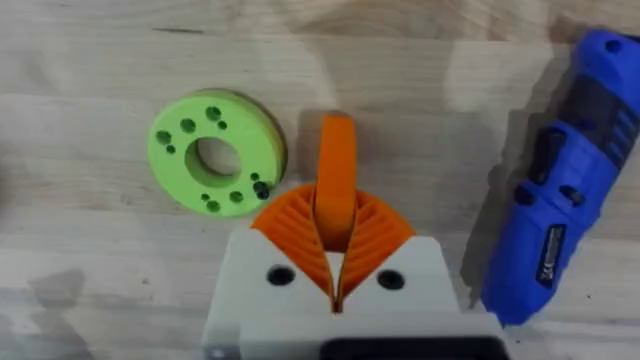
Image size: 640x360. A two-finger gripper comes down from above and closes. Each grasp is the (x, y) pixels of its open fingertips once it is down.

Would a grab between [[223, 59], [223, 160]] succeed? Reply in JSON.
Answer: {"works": true}

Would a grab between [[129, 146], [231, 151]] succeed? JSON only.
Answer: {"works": true}

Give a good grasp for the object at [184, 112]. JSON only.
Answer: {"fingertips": [[151, 102], [219, 150]]}

